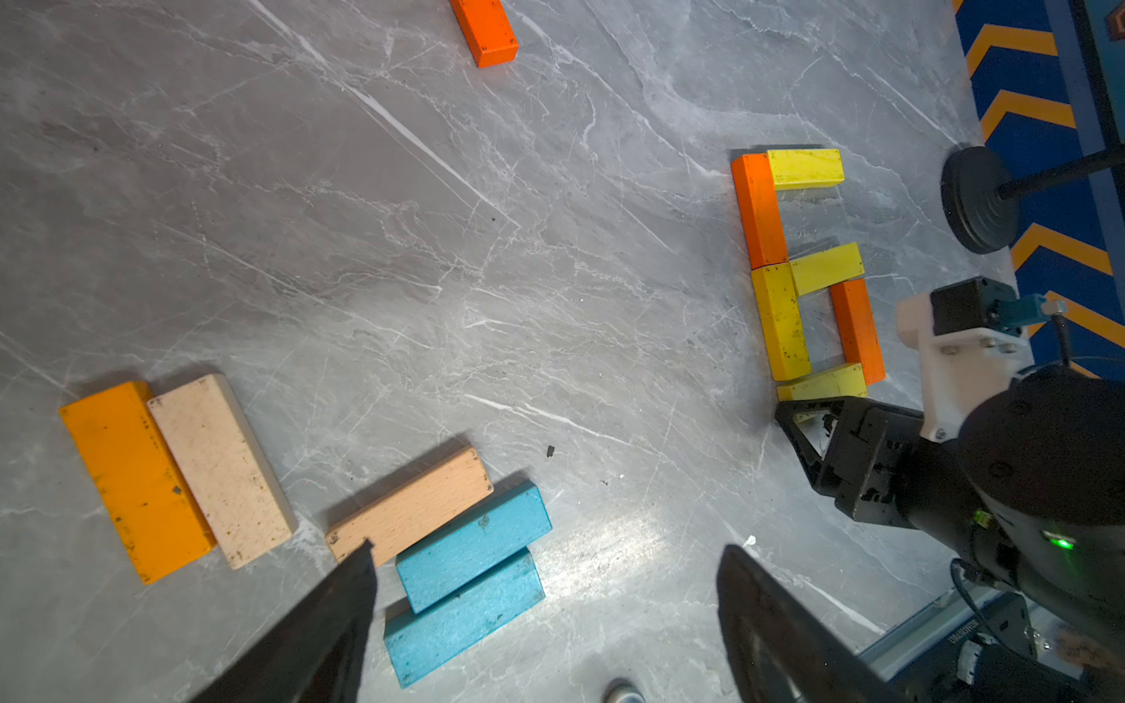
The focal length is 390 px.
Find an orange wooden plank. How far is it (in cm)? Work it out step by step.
Pixel: (752, 171)
Endpoints: (748, 154), (770, 265)
Size in pixels = √((770 - 748)² + (265 - 154)²) = 113 px
Actual size ≈ 8.9 cm
Distance = focal length × actual size / size in pixels = 390 × 8.9 / 113 = 30.7 cm
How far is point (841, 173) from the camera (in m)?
0.367
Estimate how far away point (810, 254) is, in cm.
36.5
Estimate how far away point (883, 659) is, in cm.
35.0
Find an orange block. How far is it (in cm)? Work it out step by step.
Pixel: (135, 472)
Endpoints: (100, 392), (184, 565)
Size in pixels = √((184 - 100)² + (565 - 392)²) = 192 px
Actual size ≈ 8.6 cm
Distance = focal length × actual size / size in pixels = 390 × 8.6 / 192 = 17.5 cm
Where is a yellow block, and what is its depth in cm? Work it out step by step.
Pixel: (775, 294)
Endpoints: (769, 266), (794, 378)
Size in pixels = √((794 - 769)² + (378 - 266)²) = 115 px
Actual size ≈ 9.0 cm
Distance = focal length × actual size / size in pixels = 390 × 9.0 / 115 = 30.5 cm
